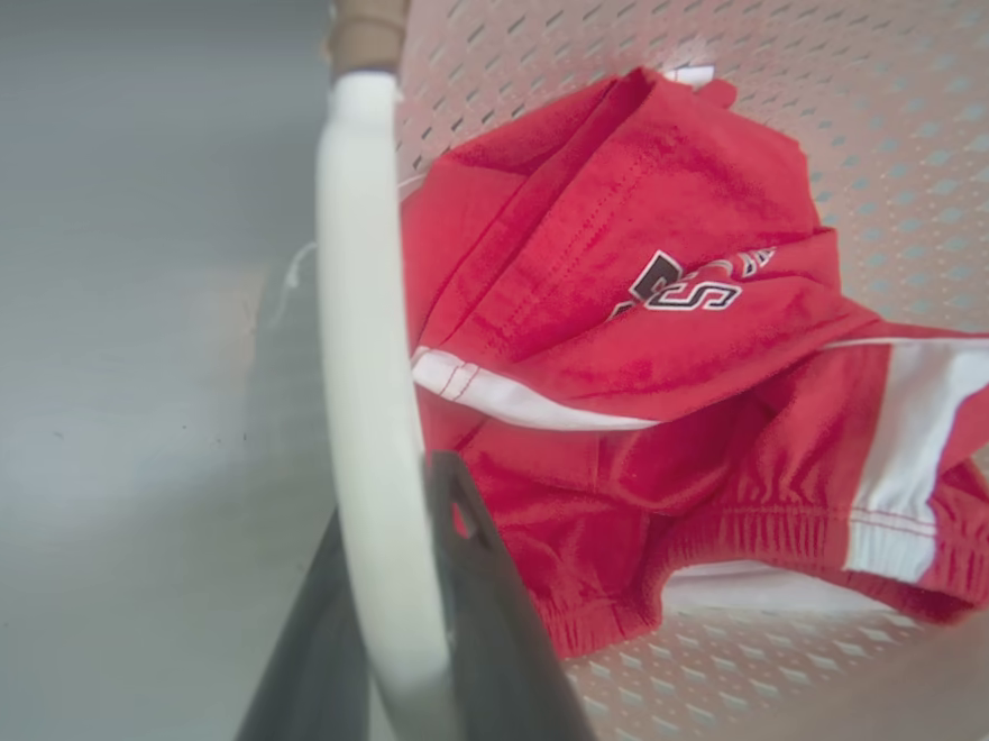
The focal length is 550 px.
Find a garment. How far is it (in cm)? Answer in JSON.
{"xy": [693, 413], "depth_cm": 19.5}
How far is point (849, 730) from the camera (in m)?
0.156
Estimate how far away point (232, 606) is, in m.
0.237
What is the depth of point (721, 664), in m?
0.196
